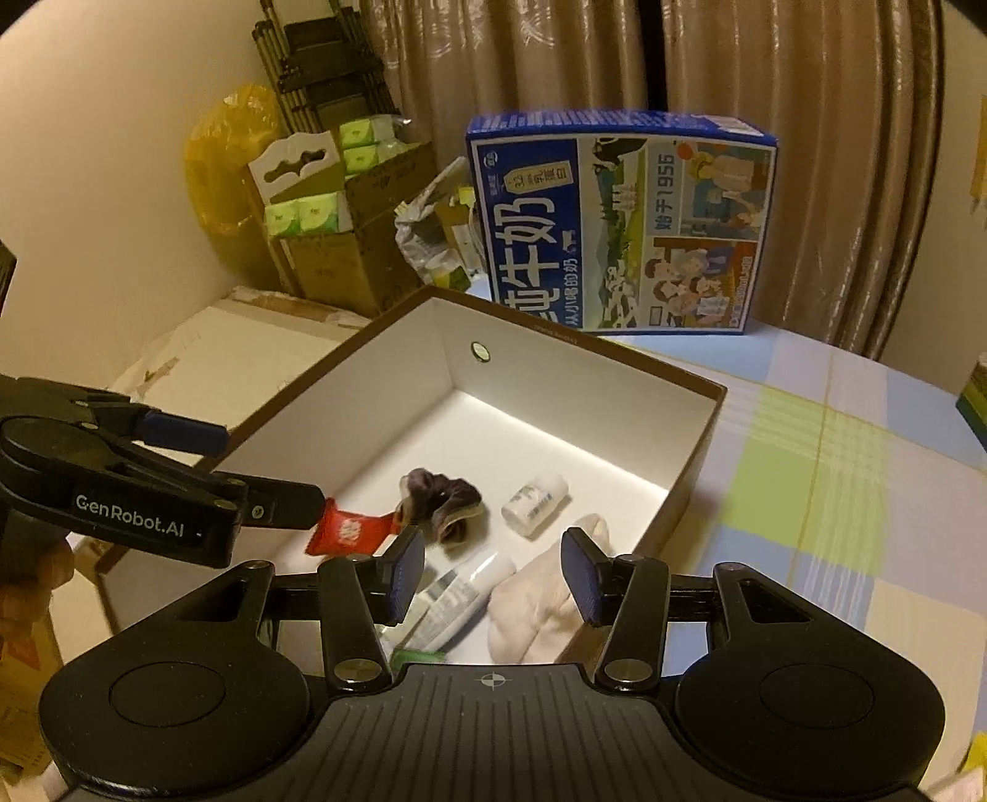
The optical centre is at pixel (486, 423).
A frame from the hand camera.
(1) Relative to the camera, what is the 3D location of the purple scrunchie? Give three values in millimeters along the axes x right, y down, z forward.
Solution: (-37, 51, 325)
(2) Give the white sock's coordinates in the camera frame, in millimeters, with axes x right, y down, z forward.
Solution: (22, 101, 232)
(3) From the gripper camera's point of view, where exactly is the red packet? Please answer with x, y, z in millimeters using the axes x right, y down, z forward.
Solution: (-104, 75, 318)
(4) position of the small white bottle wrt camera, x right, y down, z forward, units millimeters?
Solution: (28, 54, 318)
